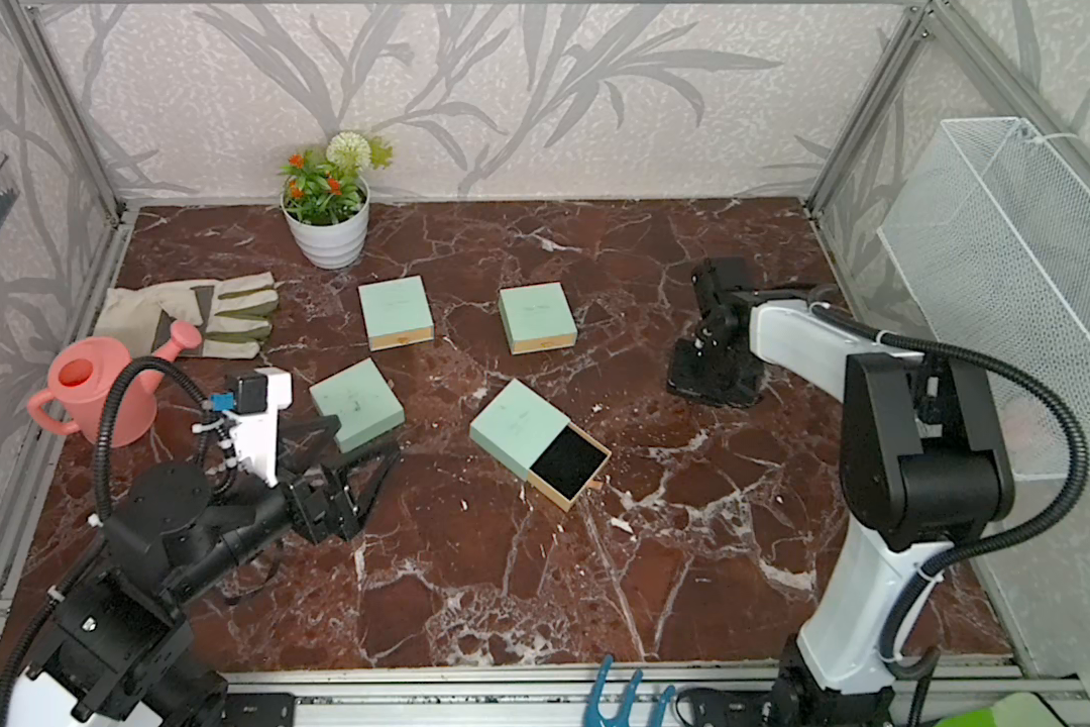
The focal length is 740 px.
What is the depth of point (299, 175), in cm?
102.1
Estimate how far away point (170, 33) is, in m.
1.034
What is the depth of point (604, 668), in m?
0.786
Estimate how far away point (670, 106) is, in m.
1.141
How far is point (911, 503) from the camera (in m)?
0.515
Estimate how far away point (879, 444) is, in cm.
52.3
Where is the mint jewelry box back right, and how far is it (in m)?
(538, 318), 1.055 m
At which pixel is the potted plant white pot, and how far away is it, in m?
(341, 243), 1.095 m
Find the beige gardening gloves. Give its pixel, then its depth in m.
(232, 315), 1.079 m
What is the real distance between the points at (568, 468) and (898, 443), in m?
0.445
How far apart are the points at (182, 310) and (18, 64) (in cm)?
40.1
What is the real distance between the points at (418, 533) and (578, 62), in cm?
68.4
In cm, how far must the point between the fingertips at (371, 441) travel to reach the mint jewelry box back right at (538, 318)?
43.4
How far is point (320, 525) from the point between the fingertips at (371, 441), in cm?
10.2
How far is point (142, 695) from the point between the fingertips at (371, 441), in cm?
25.9
